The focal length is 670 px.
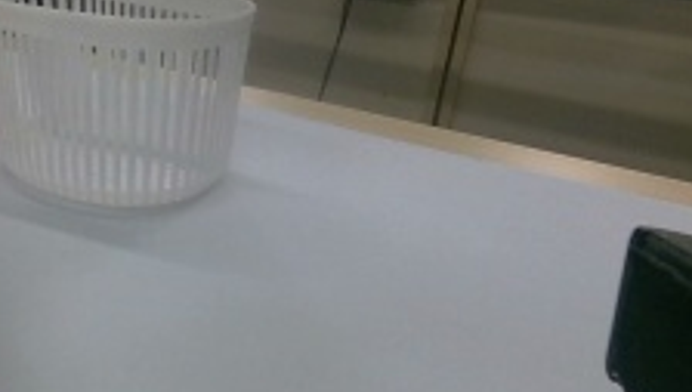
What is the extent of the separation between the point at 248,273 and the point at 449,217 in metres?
0.121

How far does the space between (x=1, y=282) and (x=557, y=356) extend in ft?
0.712

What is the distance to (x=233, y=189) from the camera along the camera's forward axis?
0.352 metres

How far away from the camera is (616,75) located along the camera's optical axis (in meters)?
1.461

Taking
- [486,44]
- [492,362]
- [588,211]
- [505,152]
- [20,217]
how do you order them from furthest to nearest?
[486,44]
[505,152]
[588,211]
[20,217]
[492,362]

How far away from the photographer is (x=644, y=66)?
1442mm

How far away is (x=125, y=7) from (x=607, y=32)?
1.263m

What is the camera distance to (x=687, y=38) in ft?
4.607

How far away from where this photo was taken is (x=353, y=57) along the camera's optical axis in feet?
5.097

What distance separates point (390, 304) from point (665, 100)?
134.5 cm

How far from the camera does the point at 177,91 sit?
0.295 meters

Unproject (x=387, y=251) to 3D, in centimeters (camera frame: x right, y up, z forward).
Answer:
(1.8, -2.6, 32.0)

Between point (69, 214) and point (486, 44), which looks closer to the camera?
point (69, 214)

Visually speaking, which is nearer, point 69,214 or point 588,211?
point 69,214

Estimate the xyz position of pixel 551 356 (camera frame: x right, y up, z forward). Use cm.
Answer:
(7.5, -6.0, 26.8)

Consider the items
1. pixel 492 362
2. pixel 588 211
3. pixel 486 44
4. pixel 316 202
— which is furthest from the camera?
pixel 486 44

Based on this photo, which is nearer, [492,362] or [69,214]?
[492,362]

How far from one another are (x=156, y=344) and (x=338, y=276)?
0.293 ft

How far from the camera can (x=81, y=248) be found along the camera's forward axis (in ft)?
0.921

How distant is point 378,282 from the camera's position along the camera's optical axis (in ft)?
0.964

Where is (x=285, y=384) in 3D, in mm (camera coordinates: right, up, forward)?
(-21, -64, 229)

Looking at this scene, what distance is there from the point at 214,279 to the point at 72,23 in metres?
0.124

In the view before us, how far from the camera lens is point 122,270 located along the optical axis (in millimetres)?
272
